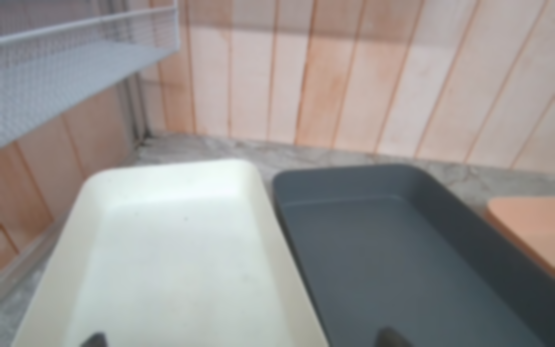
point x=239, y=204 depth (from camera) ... 312 millimeters
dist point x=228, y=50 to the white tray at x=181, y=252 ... 315 millimeters
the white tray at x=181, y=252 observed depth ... 249 millimeters
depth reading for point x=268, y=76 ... 450 millimeters
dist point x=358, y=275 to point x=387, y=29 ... 329 millimeters
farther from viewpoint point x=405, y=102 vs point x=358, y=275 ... Point x=405, y=102
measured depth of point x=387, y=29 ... 417 millimeters
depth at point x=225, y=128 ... 493 millimeters
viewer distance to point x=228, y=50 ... 435 millimeters
